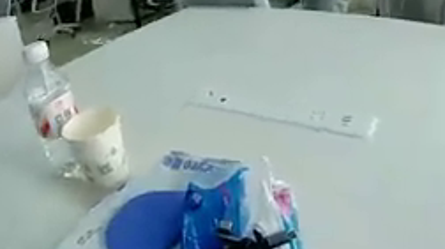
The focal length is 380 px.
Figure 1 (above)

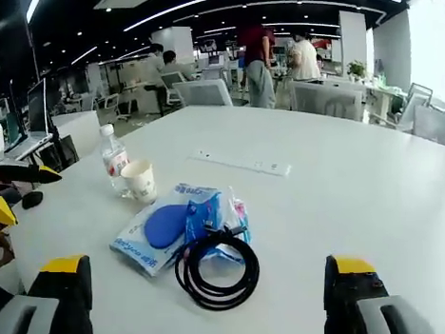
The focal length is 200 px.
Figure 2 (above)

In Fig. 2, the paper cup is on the left.
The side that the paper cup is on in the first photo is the left.
